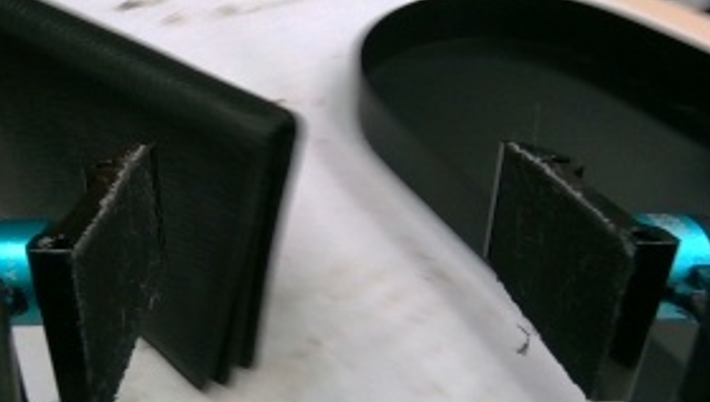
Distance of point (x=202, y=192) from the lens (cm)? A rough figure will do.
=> about 14 cm
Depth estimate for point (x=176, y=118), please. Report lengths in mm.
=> about 138 mm
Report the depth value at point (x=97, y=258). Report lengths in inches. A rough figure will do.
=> about 3 in
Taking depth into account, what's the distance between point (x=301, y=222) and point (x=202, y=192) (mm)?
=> about 86 mm
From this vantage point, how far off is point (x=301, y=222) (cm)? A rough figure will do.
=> about 23 cm
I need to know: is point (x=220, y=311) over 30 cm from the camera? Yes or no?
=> no
